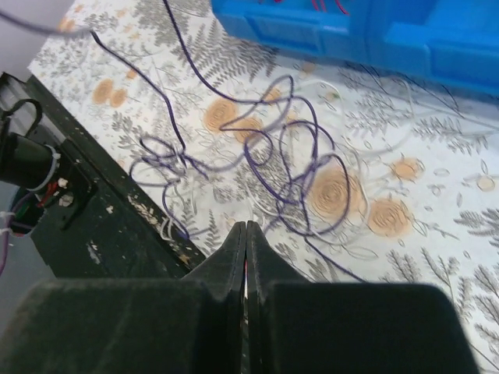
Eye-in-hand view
Question: Suppose the image is mirrored so that its top and bottom trade places. Is the black cylinder at pixel column 25, row 159 then on the right or left side? Format: JSON
Answer: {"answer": "left"}

Question: To drag the blue bin at pixel column 439, row 40 toward the centre of the photo, which way should it be pulled, right or left? Format: JSON
Answer: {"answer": "left"}

